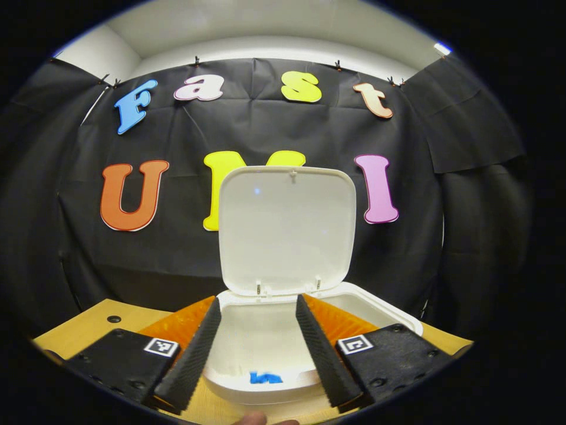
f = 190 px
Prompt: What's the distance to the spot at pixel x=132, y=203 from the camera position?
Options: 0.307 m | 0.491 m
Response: 0.491 m

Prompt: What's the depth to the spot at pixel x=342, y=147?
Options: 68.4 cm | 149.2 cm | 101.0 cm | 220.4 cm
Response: 68.4 cm

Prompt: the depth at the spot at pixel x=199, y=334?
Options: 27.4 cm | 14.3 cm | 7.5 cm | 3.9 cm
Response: 7.5 cm

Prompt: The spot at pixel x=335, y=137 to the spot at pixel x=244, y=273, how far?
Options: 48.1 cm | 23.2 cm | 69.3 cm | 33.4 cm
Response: 69.3 cm

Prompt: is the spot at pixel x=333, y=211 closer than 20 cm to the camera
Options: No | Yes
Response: No

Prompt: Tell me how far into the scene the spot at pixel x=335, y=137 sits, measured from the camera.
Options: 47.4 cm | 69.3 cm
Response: 69.3 cm

